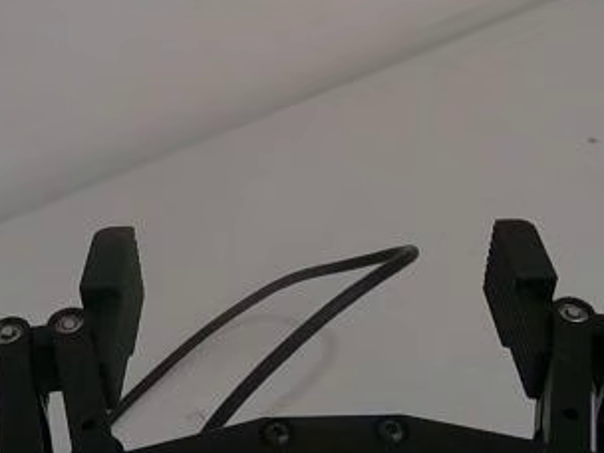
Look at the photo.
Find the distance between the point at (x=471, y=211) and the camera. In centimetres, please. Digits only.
44.7
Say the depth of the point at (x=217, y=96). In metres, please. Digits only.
0.569
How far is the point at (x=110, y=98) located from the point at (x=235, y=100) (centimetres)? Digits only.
9.2
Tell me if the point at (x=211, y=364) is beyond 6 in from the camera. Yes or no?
Yes.
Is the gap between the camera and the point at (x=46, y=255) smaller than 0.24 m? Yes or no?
No.
